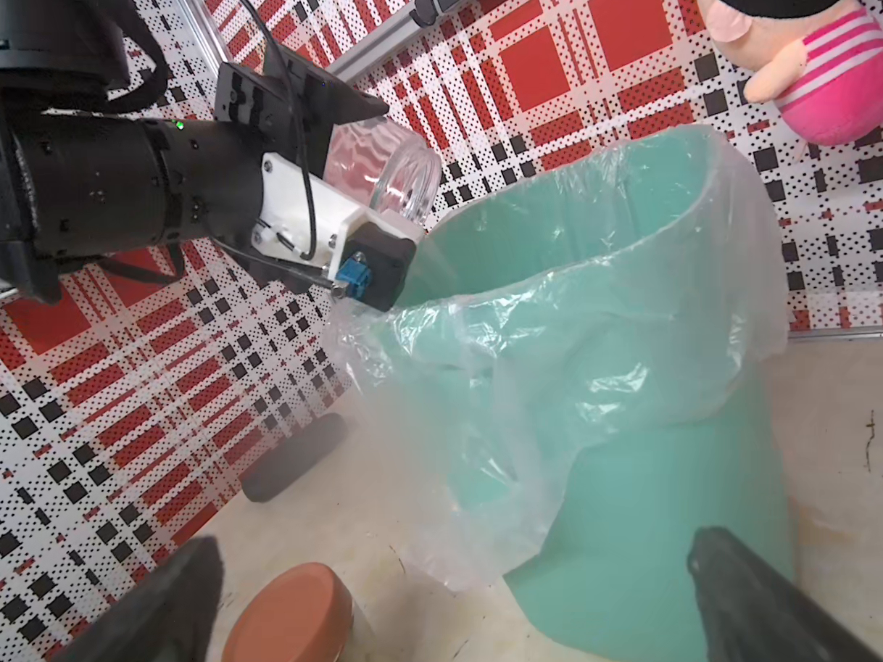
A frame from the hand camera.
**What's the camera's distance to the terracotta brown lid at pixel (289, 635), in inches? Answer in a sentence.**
It's roughly 11.8 inches from the lens.

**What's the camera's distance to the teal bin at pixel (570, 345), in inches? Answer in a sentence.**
It's roughly 8.1 inches from the lens.

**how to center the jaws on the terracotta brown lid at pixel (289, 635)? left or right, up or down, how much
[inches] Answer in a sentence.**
Adjust 4.0 inches to the left and 8.6 inches down.

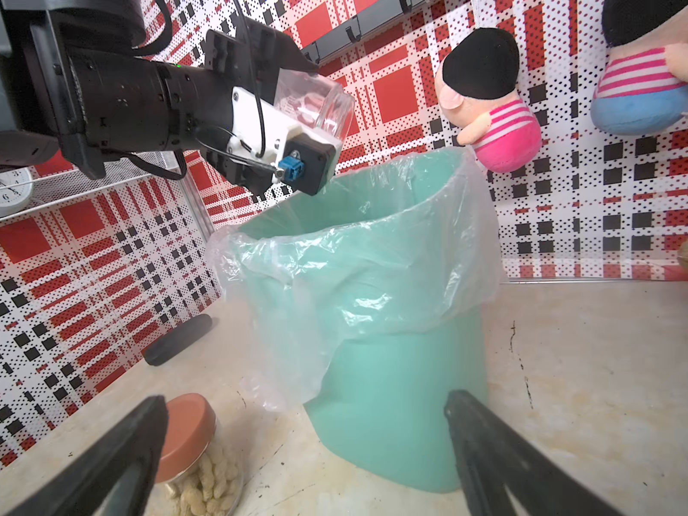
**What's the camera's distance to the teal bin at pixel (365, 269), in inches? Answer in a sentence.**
It's roughly 7.5 inches from the lens.

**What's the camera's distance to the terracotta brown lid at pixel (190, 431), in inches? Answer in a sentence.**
It's roughly 11.2 inches from the lens.

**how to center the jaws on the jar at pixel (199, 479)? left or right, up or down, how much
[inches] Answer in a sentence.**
Adjust 4.3 inches to the left and 9.3 inches down.

